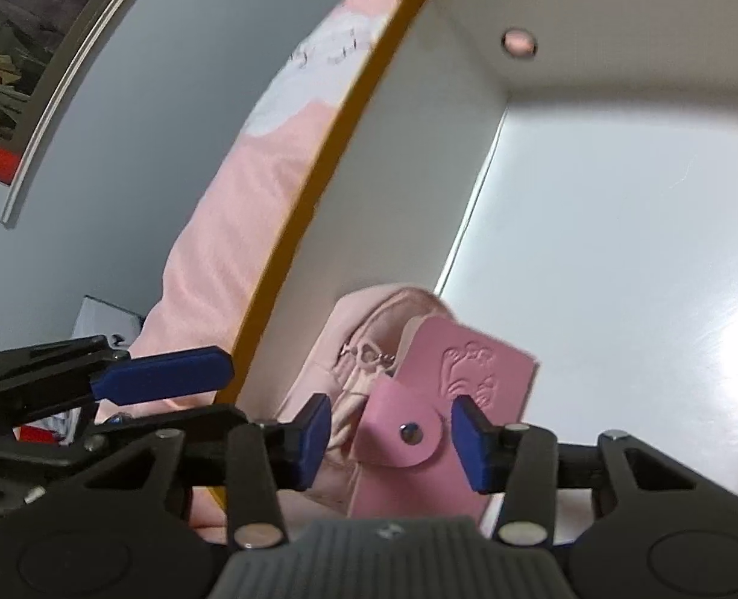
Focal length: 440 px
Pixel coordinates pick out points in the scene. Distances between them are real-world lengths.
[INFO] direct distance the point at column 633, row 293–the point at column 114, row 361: 23.1 centimeters
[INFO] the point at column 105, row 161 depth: 106.0 centimeters
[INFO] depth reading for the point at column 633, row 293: 18.5 centimeters
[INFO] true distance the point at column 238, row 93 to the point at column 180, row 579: 134.2 centimeters
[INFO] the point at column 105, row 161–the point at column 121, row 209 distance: 14.8 centimeters
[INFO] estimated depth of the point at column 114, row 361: 16.7 centimeters
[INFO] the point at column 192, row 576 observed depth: 4.5 centimeters
